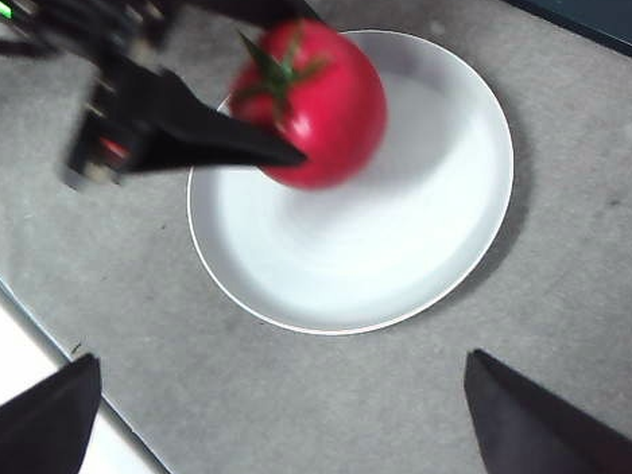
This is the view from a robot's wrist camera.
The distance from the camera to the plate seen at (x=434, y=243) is 33.0 centimeters.
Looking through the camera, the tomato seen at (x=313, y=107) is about 27.6 centimeters away.
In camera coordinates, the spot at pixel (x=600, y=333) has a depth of 29.8 centimeters.
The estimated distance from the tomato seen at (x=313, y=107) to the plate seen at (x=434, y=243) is 10.5 centimeters.
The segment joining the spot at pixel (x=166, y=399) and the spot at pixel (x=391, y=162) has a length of 18.8 centimeters.
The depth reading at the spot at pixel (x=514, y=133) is 34.1 centimeters.
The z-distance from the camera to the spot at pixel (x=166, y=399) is 34.6 centimeters.
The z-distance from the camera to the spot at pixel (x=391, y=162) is 35.2 centimeters.
